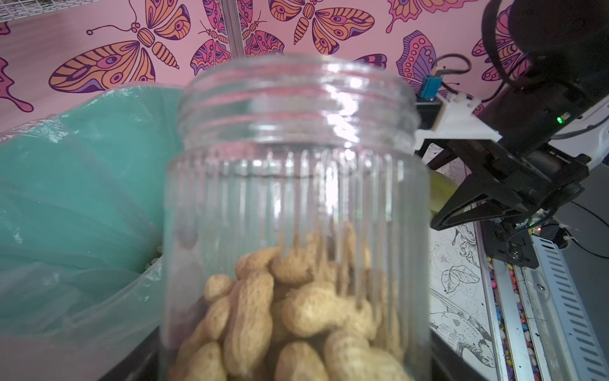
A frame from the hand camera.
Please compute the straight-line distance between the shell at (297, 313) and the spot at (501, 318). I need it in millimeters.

Estimated: 439mm.

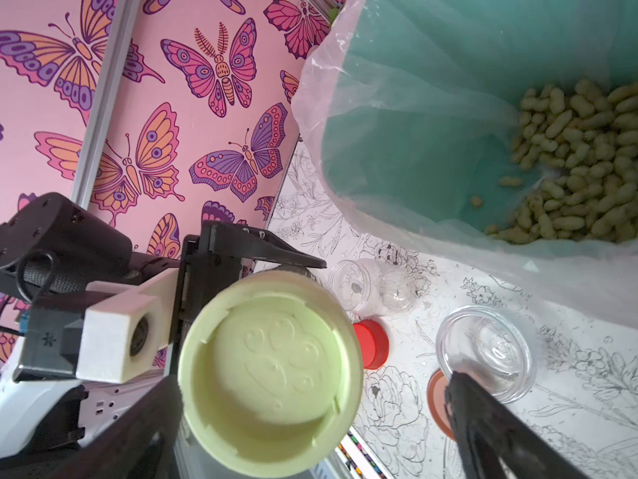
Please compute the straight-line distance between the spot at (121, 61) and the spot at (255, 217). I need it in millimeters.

Estimated: 424mm.

